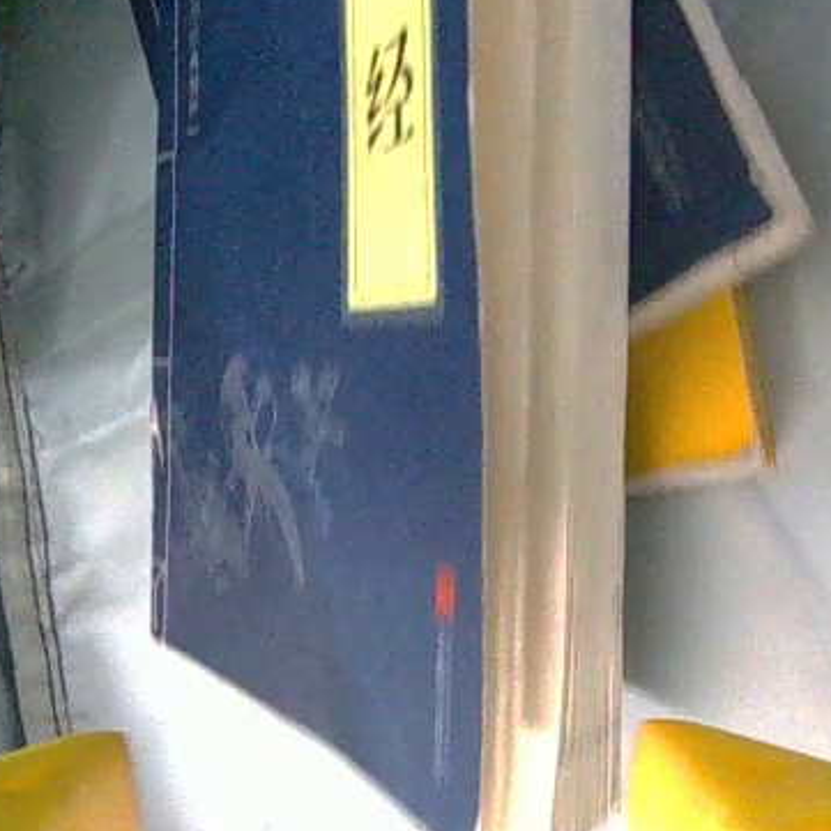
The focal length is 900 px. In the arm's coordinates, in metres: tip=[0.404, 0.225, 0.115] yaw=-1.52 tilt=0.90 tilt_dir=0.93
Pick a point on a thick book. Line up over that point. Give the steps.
Thick book: at (387, 408)
Where the gripper would land: (597, 701)
Offset right in the image ≈ -0.029 m
Offset up in the image ≈ 0.043 m
Image right, in the arm's axes = (cos(yaw), sin(yaw)) = (cos(-1.52), sin(-1.52)) = (0.051, -0.999)
Image up, in the arm's axes = (-sin(yaw), cos(yaw)) = (0.999, 0.051)
Move = offset right × image right + offset up × image up = -0.029 × (0.051, -0.999) + 0.043 × (0.999, 0.051) = (0.041, 0.031) m
Goal = tip + move = (0.404, 0.225) + (0.041, 0.031) = (0.445, 0.256) m
Length of the move = √(0.041² + 0.031²) = 0.051 m
Lined up before moving (within 0.02 m)? 0.051 ≥ 0.02, so no
